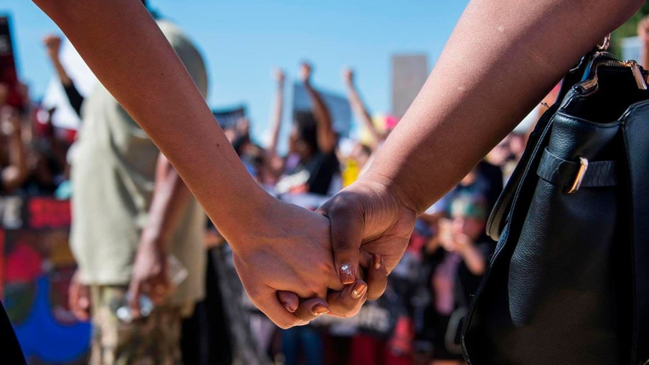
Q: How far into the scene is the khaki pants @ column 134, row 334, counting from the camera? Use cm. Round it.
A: 336
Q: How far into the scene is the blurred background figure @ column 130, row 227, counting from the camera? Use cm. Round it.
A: 342
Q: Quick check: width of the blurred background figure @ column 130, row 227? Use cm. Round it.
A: 43
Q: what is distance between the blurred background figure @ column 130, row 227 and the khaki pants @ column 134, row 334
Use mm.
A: 345
